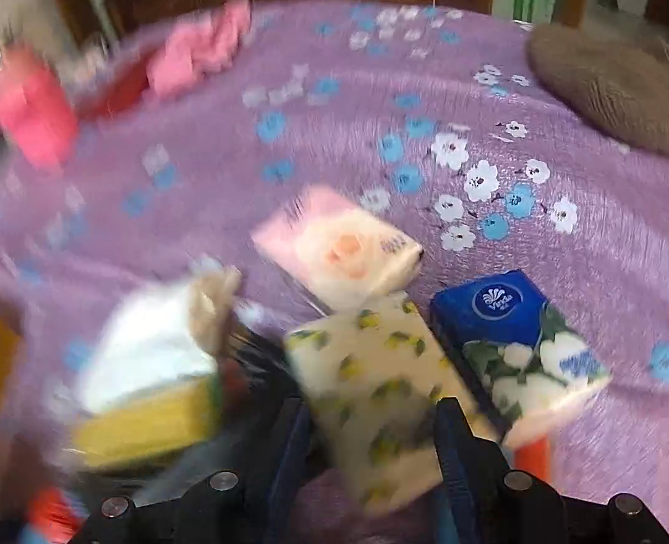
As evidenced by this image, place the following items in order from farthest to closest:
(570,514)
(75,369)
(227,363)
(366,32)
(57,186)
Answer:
(366,32) > (57,186) > (75,369) > (227,363) > (570,514)

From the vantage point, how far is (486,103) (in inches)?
10.51

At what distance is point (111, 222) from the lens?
258mm

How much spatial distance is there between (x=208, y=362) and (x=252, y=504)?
0.072 meters

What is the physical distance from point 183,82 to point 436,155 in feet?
0.894

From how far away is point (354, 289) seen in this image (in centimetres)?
17.0

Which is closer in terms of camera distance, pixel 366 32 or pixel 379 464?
pixel 379 464

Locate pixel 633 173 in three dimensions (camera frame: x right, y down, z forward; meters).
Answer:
(0.219, -0.081, 0.214)

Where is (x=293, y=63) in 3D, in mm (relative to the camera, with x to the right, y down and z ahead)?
(-44, -206, 337)

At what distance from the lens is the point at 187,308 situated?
6.08 inches

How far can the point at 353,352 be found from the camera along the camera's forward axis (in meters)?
0.138

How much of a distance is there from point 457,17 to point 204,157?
0.334 metres

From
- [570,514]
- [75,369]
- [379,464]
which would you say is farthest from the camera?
[75,369]

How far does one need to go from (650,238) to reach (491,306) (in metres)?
0.136

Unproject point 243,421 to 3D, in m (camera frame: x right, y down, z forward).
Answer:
(-0.034, 0.053, 0.127)

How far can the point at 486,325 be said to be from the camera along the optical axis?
0.143 m

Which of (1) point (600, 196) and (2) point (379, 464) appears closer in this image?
(2) point (379, 464)

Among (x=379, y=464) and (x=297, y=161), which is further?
(x=297, y=161)

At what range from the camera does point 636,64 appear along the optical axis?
0.240 meters

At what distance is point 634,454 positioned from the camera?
0.401 feet

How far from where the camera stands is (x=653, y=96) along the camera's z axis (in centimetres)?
21.4

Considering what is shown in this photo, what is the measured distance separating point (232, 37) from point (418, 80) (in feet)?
0.784

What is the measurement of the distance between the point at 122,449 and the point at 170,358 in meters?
0.041
